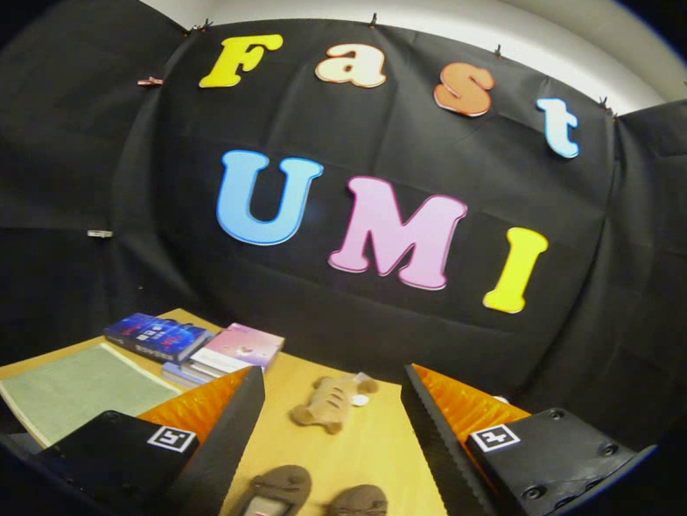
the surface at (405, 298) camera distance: 846 mm
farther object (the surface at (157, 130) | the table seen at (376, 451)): The surface at (157, 130)
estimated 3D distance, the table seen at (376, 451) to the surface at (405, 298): 514 mm
